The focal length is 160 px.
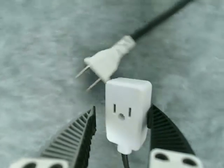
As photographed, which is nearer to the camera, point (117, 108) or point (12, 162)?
point (117, 108)

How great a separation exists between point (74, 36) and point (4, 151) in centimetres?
11.4

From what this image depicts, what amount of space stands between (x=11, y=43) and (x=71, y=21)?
0.048m

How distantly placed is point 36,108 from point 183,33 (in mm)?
132

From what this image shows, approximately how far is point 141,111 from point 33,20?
10.2 cm

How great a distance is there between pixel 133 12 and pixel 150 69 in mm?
46

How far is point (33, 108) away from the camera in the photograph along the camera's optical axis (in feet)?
0.423

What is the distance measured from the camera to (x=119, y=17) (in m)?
0.121

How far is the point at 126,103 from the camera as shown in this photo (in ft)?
0.352

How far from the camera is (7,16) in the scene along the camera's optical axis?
0.116 m

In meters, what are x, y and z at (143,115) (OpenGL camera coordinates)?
(0.022, -0.022, -0.109)

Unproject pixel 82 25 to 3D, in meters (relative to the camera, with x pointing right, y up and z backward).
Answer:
(-0.022, 0.045, -0.120)

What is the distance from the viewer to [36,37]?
120 millimetres

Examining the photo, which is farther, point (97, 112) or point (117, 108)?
point (97, 112)

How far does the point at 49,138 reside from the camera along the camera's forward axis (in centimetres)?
13.5

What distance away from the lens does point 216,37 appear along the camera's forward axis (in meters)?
0.127

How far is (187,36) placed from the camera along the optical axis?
0.126m

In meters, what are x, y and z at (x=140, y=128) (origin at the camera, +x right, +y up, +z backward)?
(0.020, -0.031, -0.110)

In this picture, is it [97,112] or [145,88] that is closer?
[145,88]

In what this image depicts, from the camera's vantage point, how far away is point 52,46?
0.122m

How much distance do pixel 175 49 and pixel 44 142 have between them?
133mm
